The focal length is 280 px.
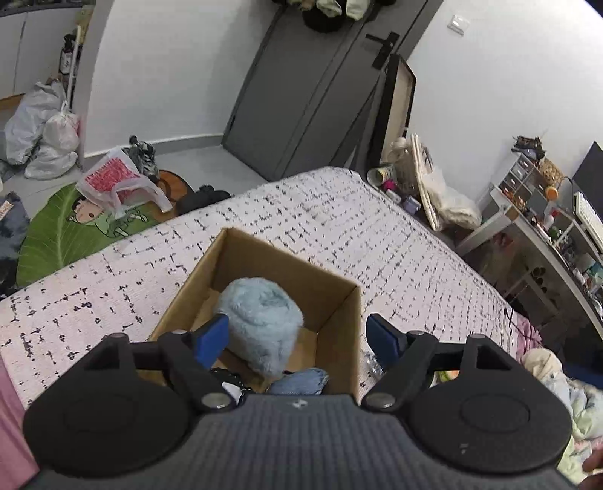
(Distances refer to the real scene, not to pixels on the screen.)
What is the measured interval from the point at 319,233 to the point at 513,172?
0.860m

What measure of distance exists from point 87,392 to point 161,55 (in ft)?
4.313

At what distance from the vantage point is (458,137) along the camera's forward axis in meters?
0.983

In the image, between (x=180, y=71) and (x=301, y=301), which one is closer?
(x=301, y=301)

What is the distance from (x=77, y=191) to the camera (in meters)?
0.830

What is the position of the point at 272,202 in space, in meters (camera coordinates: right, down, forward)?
(-0.047, -0.088, 0.493)

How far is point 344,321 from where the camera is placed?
275 millimetres

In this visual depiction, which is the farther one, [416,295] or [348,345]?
[416,295]

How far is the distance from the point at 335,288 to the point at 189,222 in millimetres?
221

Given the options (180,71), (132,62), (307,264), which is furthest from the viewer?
(180,71)

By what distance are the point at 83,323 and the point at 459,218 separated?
1.010 m

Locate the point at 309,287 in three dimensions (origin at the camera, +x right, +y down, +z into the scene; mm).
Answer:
(11, 37, 295)

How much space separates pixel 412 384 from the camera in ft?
0.221

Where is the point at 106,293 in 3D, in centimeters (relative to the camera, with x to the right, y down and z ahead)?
(-20.0, 4.3, 23.8)

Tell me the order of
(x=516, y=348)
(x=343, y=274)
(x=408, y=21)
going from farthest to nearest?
1. (x=408, y=21)
2. (x=516, y=348)
3. (x=343, y=274)

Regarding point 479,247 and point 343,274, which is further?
point 479,247

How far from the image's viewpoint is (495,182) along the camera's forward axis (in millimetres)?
902

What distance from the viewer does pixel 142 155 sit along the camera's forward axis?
3.368ft

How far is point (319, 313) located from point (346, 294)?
42 mm

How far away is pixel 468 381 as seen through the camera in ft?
0.197

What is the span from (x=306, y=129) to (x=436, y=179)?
28.68 inches

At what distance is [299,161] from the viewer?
1.422 meters

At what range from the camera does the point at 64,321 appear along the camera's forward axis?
0.193 meters
